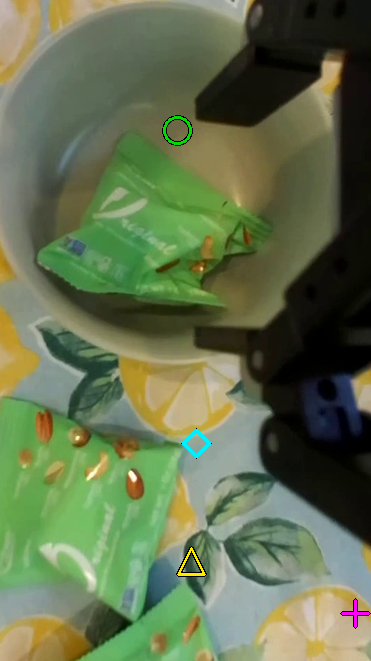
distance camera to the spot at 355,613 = 29.3 centimeters
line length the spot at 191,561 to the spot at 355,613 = 10.1 centimeters
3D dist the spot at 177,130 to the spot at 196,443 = 16.2 centimeters
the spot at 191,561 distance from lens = 27.0 centimeters
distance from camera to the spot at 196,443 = 27.0 centimeters
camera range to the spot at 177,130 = 25.4 centimeters
